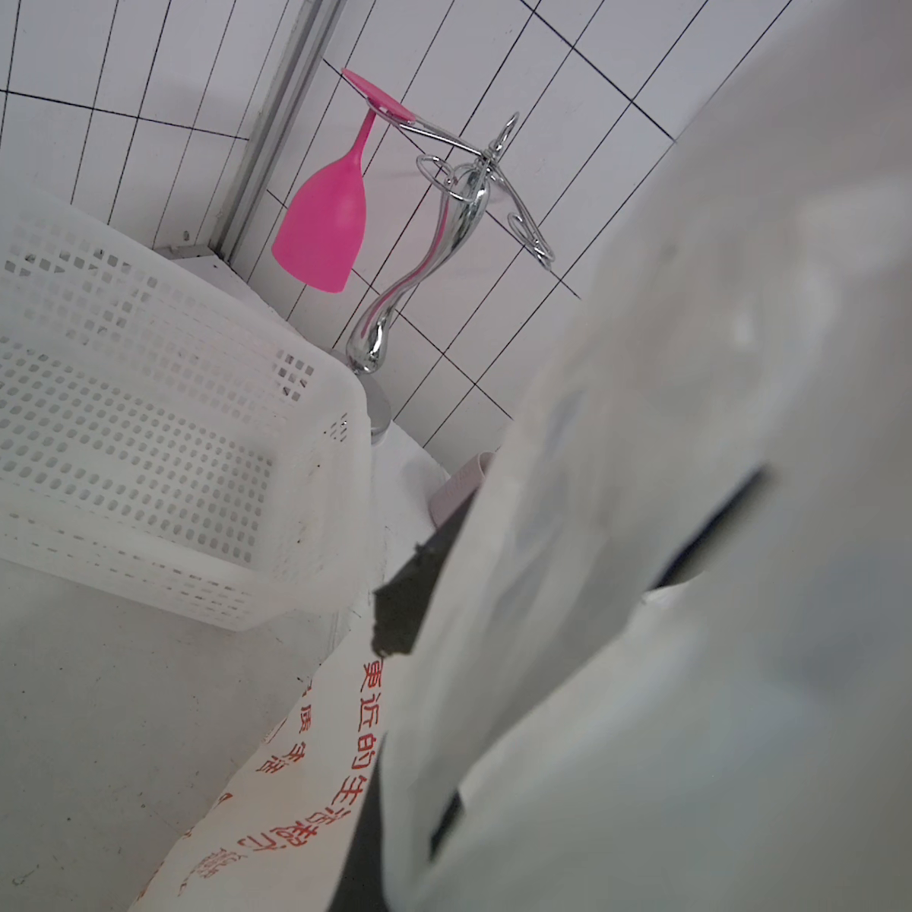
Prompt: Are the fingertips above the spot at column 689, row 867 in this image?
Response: yes

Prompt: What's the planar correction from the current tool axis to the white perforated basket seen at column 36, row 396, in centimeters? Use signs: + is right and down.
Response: -27.4, 4.9

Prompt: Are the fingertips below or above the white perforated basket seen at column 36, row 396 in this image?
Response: below

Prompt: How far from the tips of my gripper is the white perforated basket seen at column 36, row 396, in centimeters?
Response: 41.3

